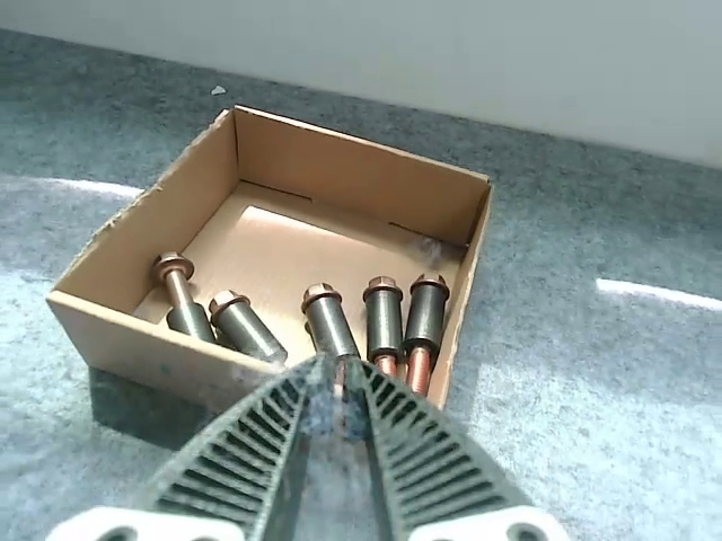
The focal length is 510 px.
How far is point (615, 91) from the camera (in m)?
0.378
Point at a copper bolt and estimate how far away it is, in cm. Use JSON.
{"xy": [172, 269], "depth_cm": 25.3}
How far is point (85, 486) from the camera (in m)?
0.197
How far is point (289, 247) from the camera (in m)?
0.293
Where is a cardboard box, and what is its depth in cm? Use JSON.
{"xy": [279, 205], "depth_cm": 31.5}
